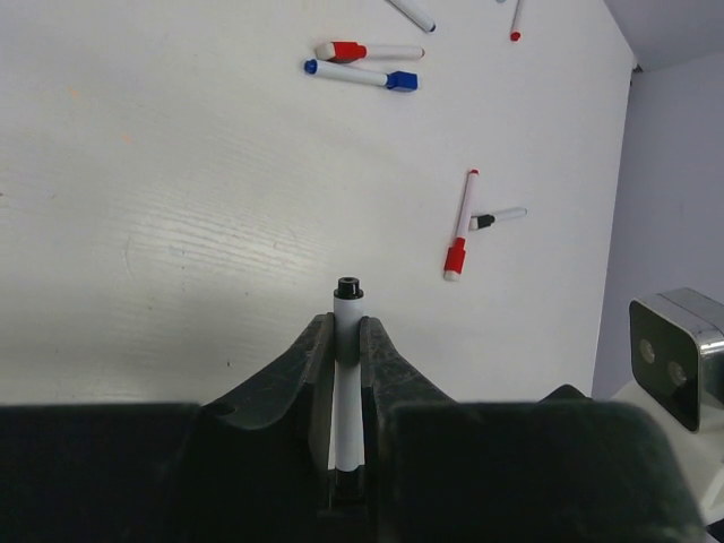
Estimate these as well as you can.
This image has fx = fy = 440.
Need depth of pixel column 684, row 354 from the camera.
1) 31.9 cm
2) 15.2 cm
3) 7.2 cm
2)
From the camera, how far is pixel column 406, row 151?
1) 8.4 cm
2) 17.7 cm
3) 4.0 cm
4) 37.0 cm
4)
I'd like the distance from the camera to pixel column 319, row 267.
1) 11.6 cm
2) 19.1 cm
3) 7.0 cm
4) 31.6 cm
4)
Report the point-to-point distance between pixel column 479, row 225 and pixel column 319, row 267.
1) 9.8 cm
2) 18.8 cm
2)
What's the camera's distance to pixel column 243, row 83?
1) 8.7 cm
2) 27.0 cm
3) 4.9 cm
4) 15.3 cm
2)
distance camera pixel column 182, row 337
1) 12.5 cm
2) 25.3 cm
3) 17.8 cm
2)
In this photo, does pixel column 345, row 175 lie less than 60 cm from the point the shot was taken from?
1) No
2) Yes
2)
